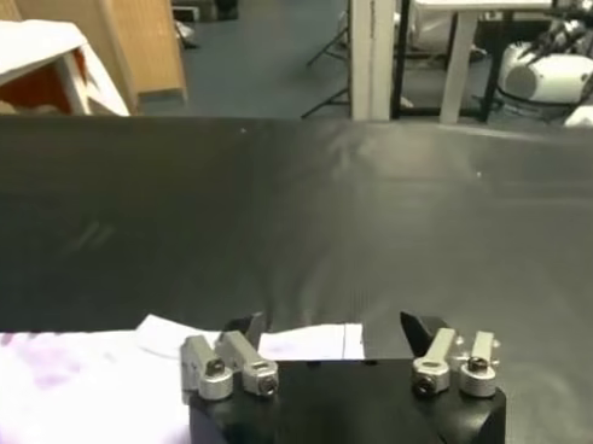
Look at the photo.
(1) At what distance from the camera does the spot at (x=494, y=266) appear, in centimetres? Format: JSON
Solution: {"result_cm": 30.5}
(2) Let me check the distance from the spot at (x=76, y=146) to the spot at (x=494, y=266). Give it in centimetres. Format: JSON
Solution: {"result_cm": 48.9}
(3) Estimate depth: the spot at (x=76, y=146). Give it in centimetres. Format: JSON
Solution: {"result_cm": 50.4}
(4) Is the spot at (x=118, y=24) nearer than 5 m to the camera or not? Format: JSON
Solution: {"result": true}
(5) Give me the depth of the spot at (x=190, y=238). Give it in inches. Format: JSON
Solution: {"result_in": 14.0}
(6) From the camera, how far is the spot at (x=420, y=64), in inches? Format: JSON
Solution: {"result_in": 119.3}
